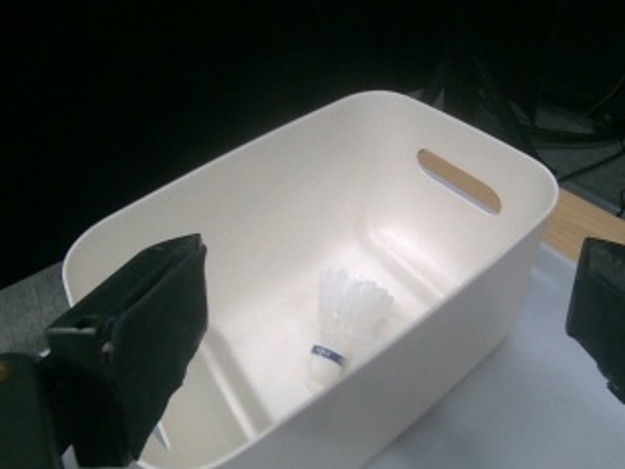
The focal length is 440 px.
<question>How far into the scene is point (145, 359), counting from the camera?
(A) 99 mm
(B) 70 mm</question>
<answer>B</answer>
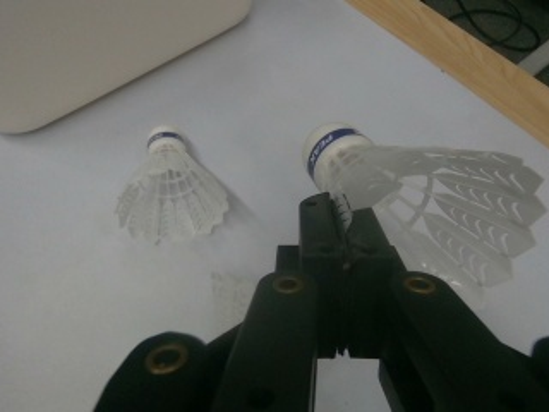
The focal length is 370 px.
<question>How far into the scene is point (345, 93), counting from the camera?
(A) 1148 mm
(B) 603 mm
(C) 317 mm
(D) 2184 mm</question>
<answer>C</answer>
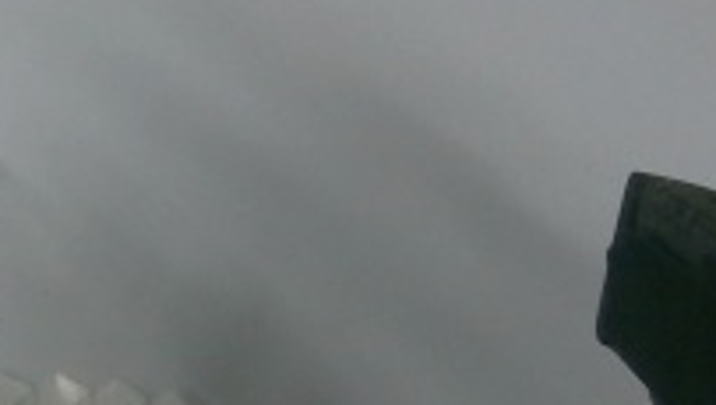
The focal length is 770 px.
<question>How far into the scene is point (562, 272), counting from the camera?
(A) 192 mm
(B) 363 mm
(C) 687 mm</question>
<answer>A</answer>
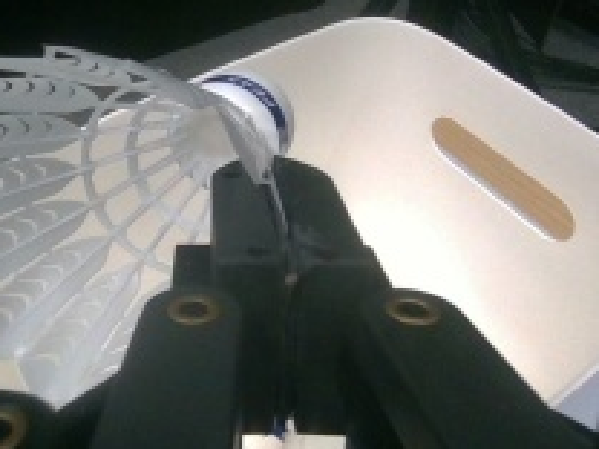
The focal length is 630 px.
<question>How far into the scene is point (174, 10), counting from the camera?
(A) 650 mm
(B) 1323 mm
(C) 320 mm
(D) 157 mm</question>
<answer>B</answer>
